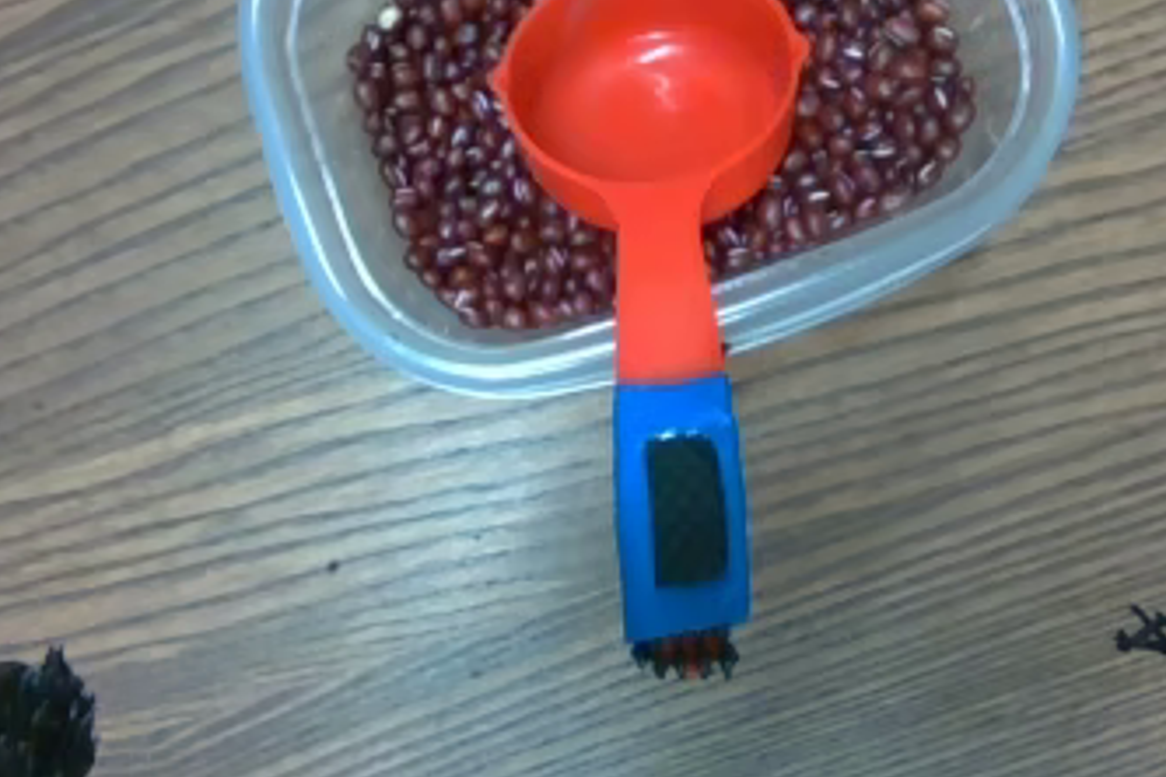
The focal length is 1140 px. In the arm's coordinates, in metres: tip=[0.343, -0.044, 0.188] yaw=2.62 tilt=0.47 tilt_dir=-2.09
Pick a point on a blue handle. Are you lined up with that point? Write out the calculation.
Blue handle: at (681, 491)
Spot straight below the gripper: (648, 534)
Gap right in the image ≈ 0.006 m
Gap up in the image ≈ 0.007 m
Image right, in the arm's axes = (cos(yaw), sin(yaw)) = (cos(2.62), sin(2.62)) = (-0.867, 0.498)
Image up, in the arm's axes = (-sin(yaw), cos(yaw)) = (-0.498, -0.867)
Move = gap right × image right + gap up × image up = 0.006 × (-0.867, 0.498) + 0.007 × (-0.498, -0.867) = (-0.009, -0.003) m
New position = tip + move = (0.343, -0.044) + (-0.009, -0.003) = (0.334, -0.047) m
Distance to move = √((-0.009)² + (-0.003)²) = 0.009 m
Lined up (within 0.02 m)? 0.009 < 0.02, so yes
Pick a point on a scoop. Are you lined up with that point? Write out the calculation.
Scoop: at (649, 68)
Spot straight below the gripper: (648, 534)
Gap right in the image ≈ 0.000 m
Gap up in the image ≈ 0.098 m
Image right, in the arm's axes = (cos(yaw), sin(yaw)) = (cos(2.62), sin(2.62)) = (-0.867, 0.498)
Image up, in the arm's axes = (-sin(yaw), cos(yaw)) = (-0.498, -0.867)
Move = gap right × image right + gap up × image up = 0.000 × (-0.867, 0.498) + 0.098 × (-0.498, -0.867) = (-0.049, -0.085) m
New position = tip + move = (0.343, -0.044) + (-0.049, -0.085) = (0.294, -0.129) m
Distance to move = √((-0.049)² + (-0.085)²) = 0.098 m
Lined up (within 0.02 m)? 0.098 ≥ 0.02, so no
